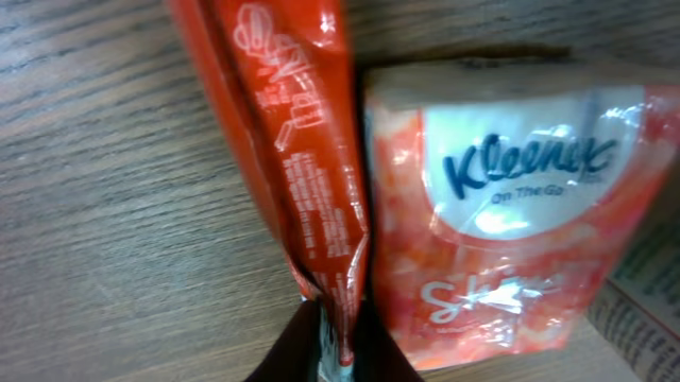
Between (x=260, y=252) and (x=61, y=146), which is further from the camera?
(x=260, y=252)

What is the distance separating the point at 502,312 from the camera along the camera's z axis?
7.7cm

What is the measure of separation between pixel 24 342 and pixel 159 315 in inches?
1.51

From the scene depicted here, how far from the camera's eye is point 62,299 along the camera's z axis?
9.3cm

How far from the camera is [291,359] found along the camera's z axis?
2.44 inches

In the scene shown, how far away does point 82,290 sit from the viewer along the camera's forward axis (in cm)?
9.3

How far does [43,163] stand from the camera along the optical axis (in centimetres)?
7.2

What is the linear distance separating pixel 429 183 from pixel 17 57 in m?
0.076

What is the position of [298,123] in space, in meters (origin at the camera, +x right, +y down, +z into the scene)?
(-0.007, -0.012, 0.063)

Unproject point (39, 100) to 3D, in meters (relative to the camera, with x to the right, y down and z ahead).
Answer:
(-0.057, -0.017, 0.065)

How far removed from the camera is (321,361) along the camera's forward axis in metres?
0.084

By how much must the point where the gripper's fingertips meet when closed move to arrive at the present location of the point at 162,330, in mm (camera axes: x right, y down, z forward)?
(-54, 9, 12)

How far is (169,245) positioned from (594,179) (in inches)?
3.76

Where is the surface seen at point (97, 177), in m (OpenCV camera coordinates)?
(-0.053, -0.003, 0.076)

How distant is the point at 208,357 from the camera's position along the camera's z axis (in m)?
0.118

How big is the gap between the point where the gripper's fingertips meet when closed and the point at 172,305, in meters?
0.049

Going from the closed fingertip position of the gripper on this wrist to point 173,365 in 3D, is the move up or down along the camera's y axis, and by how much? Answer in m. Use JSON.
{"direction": "down", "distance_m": 0.026}

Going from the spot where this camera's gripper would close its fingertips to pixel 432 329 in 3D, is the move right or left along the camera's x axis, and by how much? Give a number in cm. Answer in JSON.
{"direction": "right", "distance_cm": 2.2}

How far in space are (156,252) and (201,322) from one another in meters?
0.031

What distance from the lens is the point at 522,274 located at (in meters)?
0.072

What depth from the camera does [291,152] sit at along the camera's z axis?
6.6 cm

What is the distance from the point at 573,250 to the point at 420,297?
0.107 feet

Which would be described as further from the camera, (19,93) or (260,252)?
(260,252)

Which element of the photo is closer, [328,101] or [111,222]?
[328,101]

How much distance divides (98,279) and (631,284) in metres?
0.136
